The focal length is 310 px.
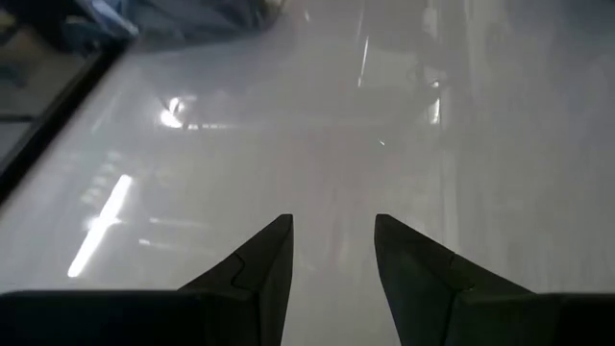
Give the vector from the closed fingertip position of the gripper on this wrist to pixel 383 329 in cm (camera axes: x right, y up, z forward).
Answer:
(2.9, -6.3, 5.5)

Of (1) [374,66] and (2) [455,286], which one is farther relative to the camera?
(1) [374,66]

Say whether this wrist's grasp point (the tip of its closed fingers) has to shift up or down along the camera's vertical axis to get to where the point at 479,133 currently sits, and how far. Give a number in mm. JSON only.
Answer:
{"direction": "up", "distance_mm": 49}

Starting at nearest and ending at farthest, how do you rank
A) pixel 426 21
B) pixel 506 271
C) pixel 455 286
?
pixel 455 286 < pixel 506 271 < pixel 426 21

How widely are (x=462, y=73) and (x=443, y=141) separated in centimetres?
7.2

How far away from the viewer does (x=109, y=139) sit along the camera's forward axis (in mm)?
330

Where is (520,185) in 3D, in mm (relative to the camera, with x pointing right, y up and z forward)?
(128, -6, 188)

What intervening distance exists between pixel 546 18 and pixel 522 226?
198 mm

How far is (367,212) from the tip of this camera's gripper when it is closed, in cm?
9.9

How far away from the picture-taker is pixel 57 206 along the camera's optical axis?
292 millimetres

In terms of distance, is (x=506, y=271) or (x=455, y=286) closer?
(x=455, y=286)

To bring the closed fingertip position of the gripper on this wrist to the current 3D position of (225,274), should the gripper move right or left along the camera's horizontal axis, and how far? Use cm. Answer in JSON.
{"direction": "left", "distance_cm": 2.7}

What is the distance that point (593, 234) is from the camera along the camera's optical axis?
0.536ft

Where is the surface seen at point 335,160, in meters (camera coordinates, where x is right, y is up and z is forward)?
(0.020, 0.012, 0.236)

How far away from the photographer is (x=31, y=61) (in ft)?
9.648

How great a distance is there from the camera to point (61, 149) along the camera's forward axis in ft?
1.133

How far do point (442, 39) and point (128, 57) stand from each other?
0.403m

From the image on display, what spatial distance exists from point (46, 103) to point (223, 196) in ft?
1.002

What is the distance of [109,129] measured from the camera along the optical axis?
34.2 cm

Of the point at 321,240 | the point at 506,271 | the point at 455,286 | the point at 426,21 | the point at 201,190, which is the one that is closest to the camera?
the point at 455,286

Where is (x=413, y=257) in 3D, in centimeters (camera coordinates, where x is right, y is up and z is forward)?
(2.5, -2.0, 7.6)

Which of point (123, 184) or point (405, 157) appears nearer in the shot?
point (405, 157)

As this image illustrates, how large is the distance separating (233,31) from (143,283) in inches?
11.43

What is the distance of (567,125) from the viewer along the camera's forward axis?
0.660ft

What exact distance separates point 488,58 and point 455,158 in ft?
0.346

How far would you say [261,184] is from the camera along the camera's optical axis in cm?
24.1

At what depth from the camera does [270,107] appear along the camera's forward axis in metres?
0.289
